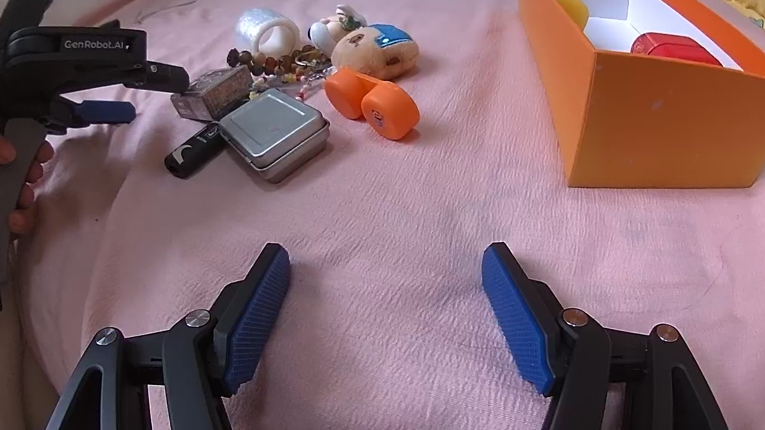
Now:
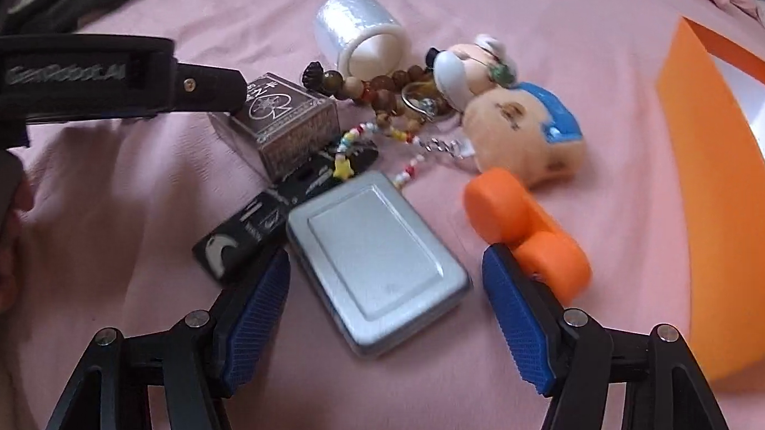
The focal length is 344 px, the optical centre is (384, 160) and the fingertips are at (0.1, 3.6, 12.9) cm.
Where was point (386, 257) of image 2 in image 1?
[274, 118]
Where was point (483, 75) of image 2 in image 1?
[340, 28]
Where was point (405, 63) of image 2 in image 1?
[299, 45]
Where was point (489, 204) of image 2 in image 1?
[337, 88]
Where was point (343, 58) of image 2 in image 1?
[252, 46]
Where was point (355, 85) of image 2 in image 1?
[260, 56]
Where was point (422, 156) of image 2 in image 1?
[307, 85]
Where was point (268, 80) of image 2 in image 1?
[207, 72]
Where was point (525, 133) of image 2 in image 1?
[363, 46]
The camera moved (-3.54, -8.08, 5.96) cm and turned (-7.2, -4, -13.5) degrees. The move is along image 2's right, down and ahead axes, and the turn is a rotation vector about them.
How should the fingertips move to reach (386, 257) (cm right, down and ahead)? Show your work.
Match in image 1: (274, 118)
Lens distortion: small
With the camera's turn undone = (274, 118) rotated by (7.2, 4, 13.5) degrees = (315, 53)
Parallax in y = 53 - 257 = -204 px
Pixels from centre = 53 - 160 = -107 px
Depth = (focal length × move down - pixels from centre × move ahead) / parallax = (344 × (-8.08) - (-107) × 5.96) / (-204) = (-2779.52 - (-637.72)) / (-204) = -2141.8 / (-204) = 10.5 cm
Right of the camera = (x - centre x) × depth / focal length = (386 - 384) × 10.5 / 344 = 0.1 cm
Down from the camera = (y - centre y) × depth / focal length = (257 - 160) × 10.5 / 344 = 3.0 cm
Offset = (right, down, depth) - fingertips = (0.1, 3.0, 10.5) - (0.1, 3.6, 12.9) = (0.0, -0.6, -2.4) cm
If I closed now, would that point be between the fingertips? maybe
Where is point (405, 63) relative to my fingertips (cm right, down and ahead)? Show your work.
Match in image 1: (299, 45)
Lens distortion: too large to triangulate
Depth ≈ 18.9 cm
Right of the camera ≈ 1.2 cm
Down from the camera ≈ -5.5 cm
Offset = (right, down, depth) - fingertips = (1.2, -5.5, 18.9) - (0.1, 3.6, 12.9) = (1.1, -9.1, 6.0) cm
If I closed now, would that point be between the fingertips? no
